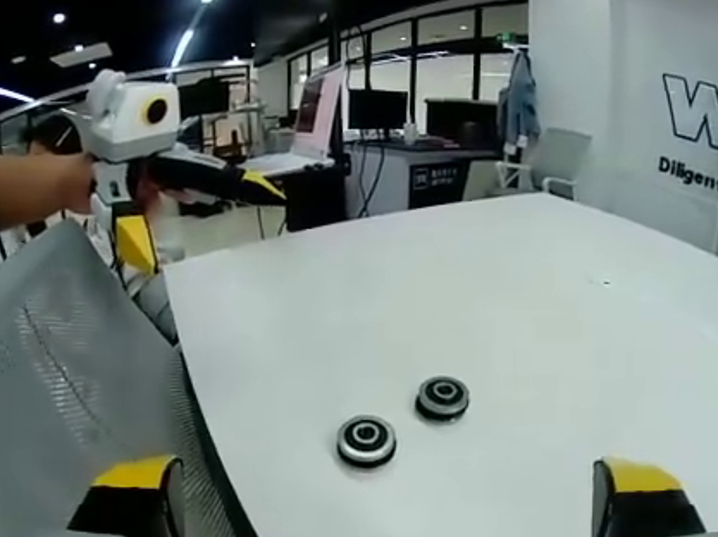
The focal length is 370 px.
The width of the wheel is 4.1cm.
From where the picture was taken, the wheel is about 24.4cm away.
